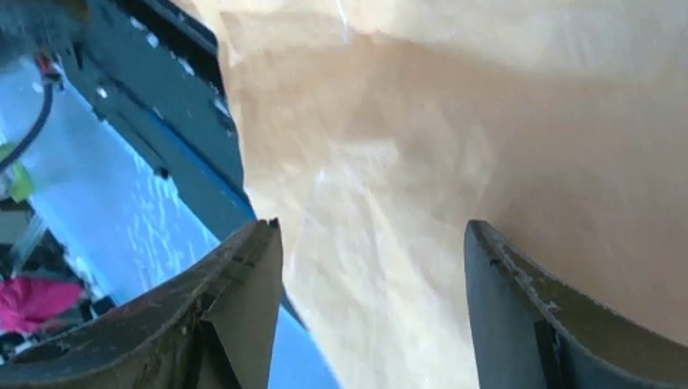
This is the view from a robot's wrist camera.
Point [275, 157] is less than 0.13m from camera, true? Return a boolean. false
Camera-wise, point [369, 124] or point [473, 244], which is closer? point [473, 244]
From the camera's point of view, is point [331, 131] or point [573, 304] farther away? point [331, 131]
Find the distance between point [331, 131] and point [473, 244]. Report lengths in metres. about 0.083m
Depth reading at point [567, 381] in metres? about 0.067m
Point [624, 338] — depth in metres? about 0.076m
